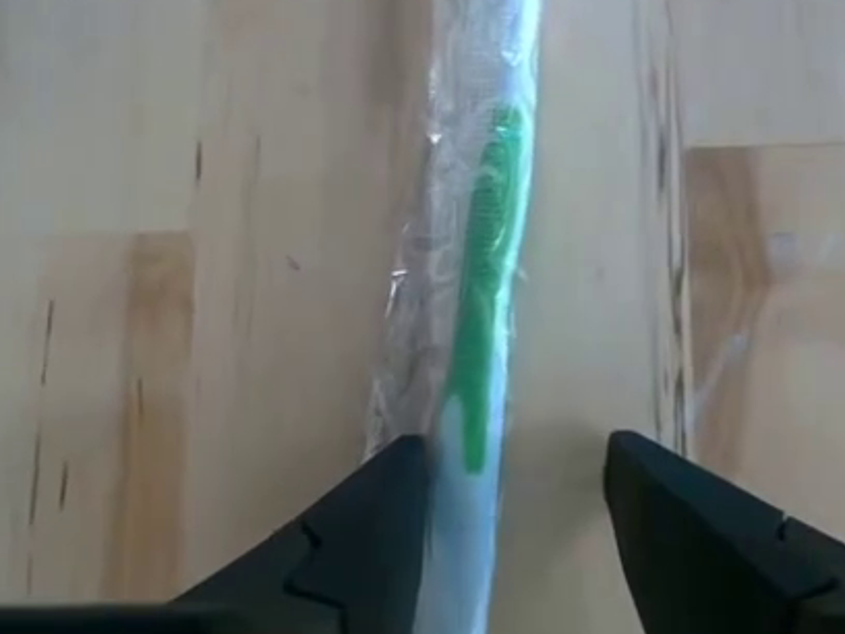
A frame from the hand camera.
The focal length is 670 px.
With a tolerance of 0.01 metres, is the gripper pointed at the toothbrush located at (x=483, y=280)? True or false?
false

